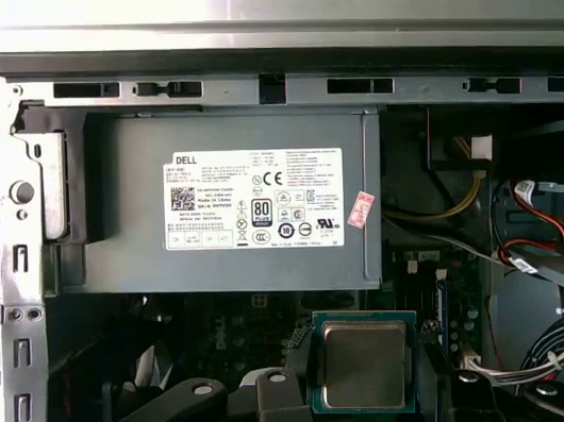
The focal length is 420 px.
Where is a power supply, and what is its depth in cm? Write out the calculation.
Position in the image: (234, 197)
Edge pixels: (97, 201), (379, 198)
Apparent span = sqrt((379 - 97)^2 + (201 - 198)^2) = 282 px
Real span ≈ 12.2 cm
Depth = focal length * real span / apparent span = 420 * 12.2 / 282 = 18.2 cm
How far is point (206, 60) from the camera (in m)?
0.169
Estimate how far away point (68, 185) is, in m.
0.171
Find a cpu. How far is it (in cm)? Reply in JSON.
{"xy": [363, 364], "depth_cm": 15.0}
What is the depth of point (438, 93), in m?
0.174
